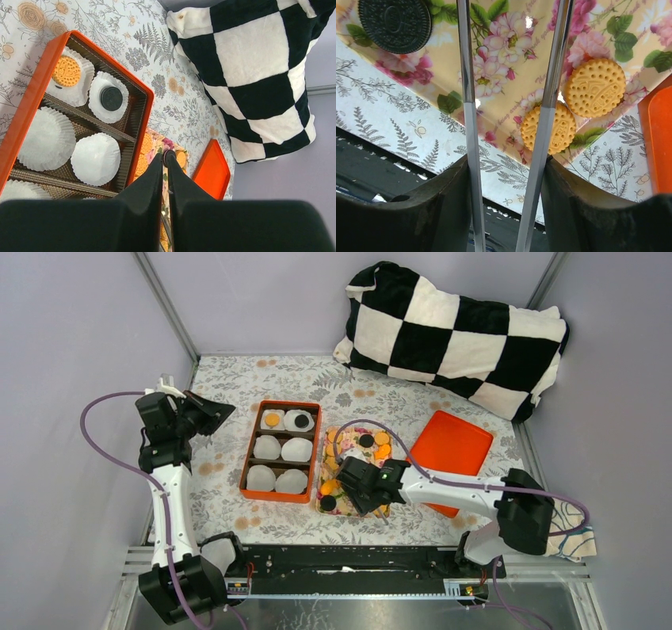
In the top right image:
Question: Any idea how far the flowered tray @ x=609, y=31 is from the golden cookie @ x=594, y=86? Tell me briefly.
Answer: Approximately 4.1 centimetres.

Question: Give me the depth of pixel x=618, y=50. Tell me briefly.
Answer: 17.4 centimetres or so.

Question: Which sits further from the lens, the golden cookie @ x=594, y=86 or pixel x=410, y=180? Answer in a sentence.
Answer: The more distant is pixel x=410, y=180.

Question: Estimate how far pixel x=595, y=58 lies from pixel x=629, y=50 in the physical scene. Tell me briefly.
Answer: Estimated: 2.7 centimetres.

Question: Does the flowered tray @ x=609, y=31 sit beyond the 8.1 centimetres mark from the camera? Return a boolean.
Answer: true

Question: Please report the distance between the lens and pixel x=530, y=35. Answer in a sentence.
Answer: It's about 16.8 centimetres away.

